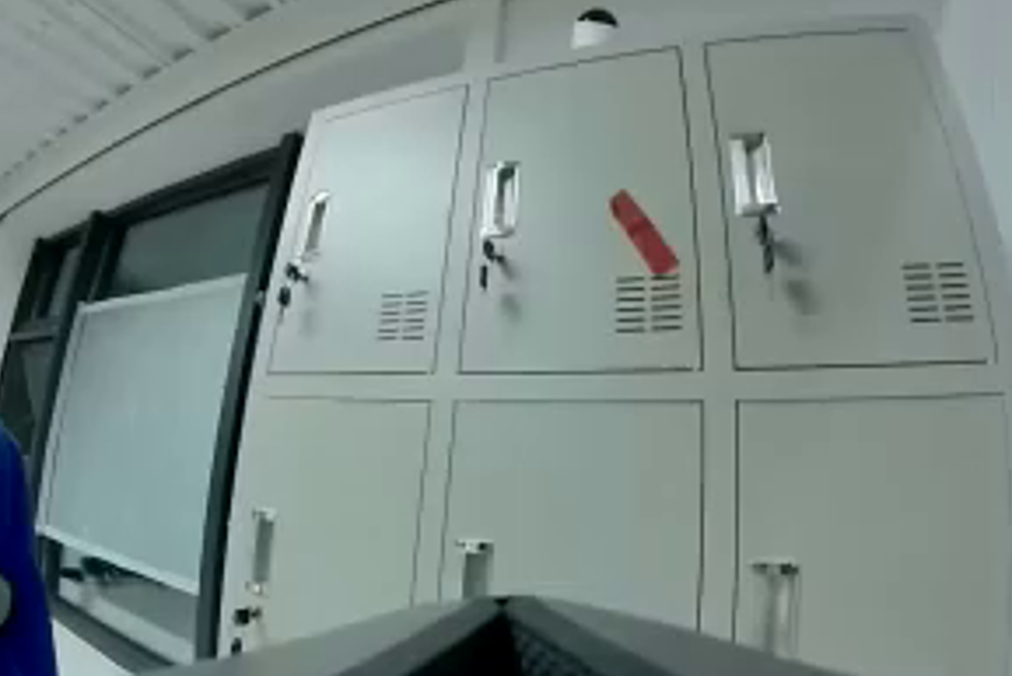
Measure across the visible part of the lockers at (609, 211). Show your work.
Physical size ≈ 23.5 cm
Opposite edges: (483, 216), (693, 209)
Size in the image = √((693 - 483)² + (216 - 209)²) = 210 px
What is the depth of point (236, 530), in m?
0.62
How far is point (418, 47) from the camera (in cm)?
148.0
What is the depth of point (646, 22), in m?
1.18
